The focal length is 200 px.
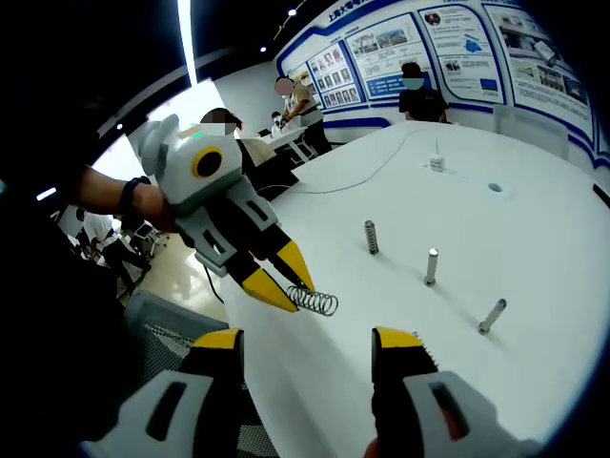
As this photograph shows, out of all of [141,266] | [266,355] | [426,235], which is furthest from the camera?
[141,266]

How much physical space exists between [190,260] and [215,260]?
2556 mm

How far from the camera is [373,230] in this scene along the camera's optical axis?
0.280 metres

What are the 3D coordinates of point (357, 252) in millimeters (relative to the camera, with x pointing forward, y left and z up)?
(321, -80, -26)

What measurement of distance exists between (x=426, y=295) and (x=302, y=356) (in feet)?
0.568

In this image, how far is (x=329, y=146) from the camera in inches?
96.96

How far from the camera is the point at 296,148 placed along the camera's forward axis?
6.718ft

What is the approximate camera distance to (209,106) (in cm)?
323.9

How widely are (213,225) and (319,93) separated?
3932 millimetres

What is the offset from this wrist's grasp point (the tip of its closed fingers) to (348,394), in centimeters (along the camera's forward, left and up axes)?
(3.5, -3.8, -10.4)

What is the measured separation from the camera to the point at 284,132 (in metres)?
2.181

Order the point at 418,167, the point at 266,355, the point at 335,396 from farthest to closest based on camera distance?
the point at 418,167 > the point at 266,355 > the point at 335,396

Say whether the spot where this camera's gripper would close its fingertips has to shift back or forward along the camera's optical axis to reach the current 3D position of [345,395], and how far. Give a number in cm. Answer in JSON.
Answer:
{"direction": "forward", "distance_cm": 3.5}

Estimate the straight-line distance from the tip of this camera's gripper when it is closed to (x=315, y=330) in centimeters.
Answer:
12.8

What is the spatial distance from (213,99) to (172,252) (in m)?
3.258

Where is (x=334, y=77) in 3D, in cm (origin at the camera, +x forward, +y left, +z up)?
(248.6, -41.0, 257.7)

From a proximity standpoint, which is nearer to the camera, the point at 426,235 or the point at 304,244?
the point at 426,235

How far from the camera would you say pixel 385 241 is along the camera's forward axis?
0.315 meters

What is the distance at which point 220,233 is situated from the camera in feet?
0.526

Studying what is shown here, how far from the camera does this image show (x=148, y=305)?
0.656ft

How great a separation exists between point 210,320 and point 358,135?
11.123ft

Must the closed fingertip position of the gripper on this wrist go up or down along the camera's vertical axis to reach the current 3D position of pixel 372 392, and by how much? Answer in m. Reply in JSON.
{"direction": "down", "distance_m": 0.099}

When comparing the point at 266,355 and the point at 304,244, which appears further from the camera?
the point at 304,244

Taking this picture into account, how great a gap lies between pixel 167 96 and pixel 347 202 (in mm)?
4737

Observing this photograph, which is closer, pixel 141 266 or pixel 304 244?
pixel 304 244

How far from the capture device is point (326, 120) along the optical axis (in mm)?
3417

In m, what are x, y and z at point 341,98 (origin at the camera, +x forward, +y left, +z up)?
(2.709, -0.542, 2.271)
